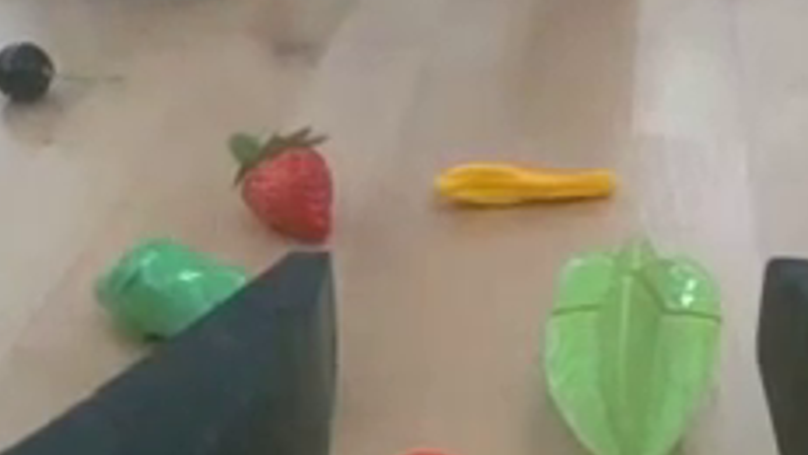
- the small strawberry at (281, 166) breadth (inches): 1.2
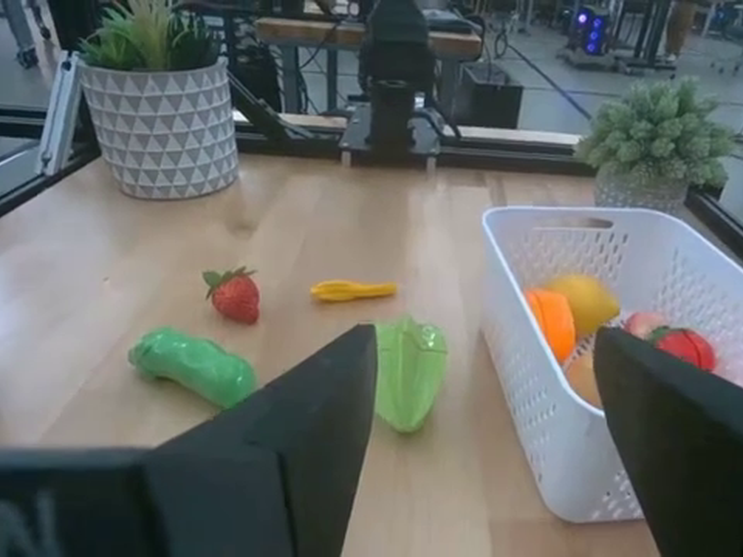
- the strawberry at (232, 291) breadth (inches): 1.2
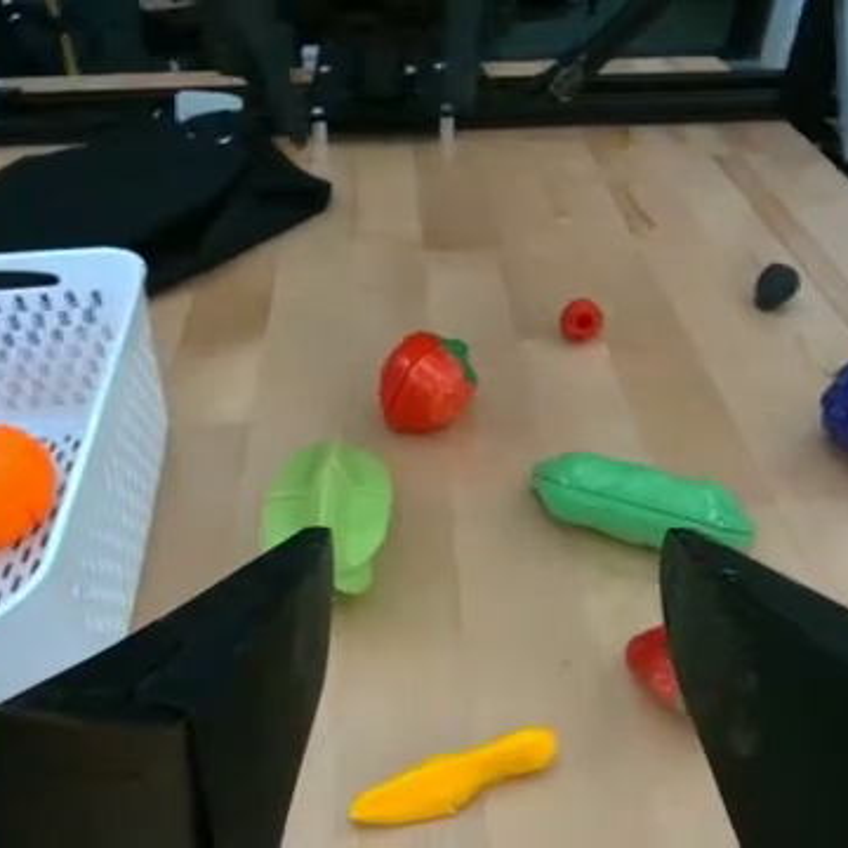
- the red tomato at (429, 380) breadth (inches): 1.7
